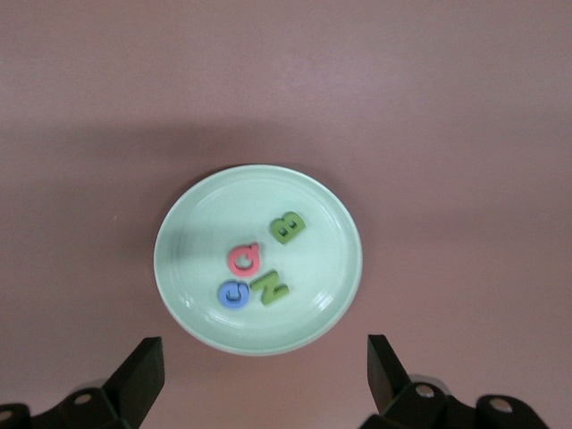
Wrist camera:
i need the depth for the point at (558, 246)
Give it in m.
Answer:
0.374 metres from the camera.
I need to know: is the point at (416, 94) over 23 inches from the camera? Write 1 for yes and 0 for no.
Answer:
0
